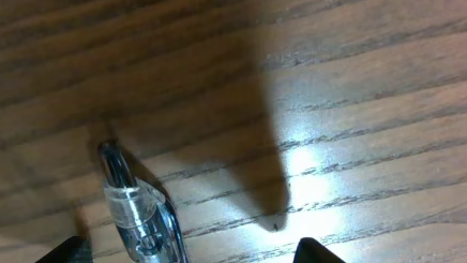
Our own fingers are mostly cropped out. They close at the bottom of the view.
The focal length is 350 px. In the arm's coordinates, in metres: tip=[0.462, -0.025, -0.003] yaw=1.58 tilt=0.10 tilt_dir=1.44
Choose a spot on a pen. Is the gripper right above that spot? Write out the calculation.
Pen: pixel (142, 212)
Spot straight below the gripper: (185, 247)
Offset right in the picture ≈ -0.011 m
Offset up in the picture ≈ 0.016 m
Picture right, in the arm's axes = (cos(yaw), sin(yaw)) = (cos(1.58), sin(1.58)) = (-0.009, 1.000)
Picture up, in the arm's axes = (-sin(yaw), cos(yaw)) = (-1.000, -0.009)
Move = offset right · picture right + offset up · picture up = -0.011 · (-0.009, 1.000) + 0.016 · (-1.000, -0.009) = (-0.016, -0.011) m
Target = tip + move = (0.462, -0.025) + (-0.016, -0.011) = (0.446, -0.036) m
Length of the move = √((-0.016)² + (-0.011)²) = 0.019 m
Lined up (within 0.02 m)? 0.019 < 0.02, so yes
